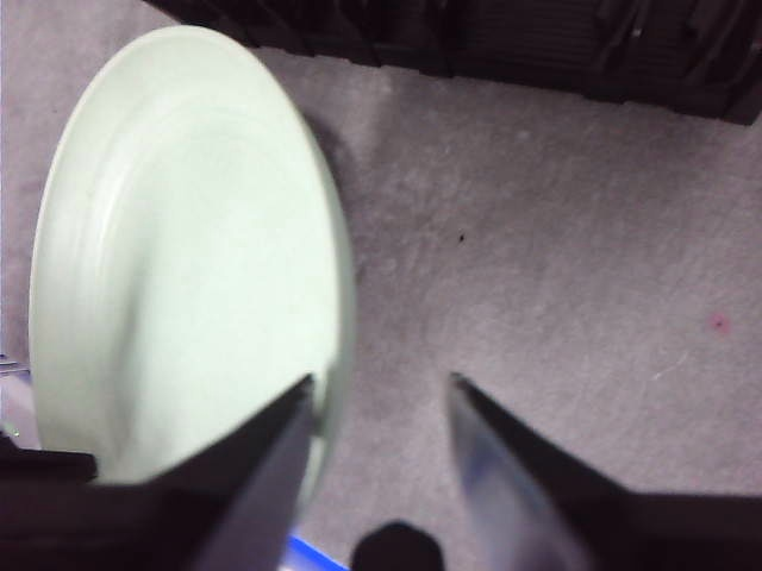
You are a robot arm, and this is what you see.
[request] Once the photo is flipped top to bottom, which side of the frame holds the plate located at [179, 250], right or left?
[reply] left
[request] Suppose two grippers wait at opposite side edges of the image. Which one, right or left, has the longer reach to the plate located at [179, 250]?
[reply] right
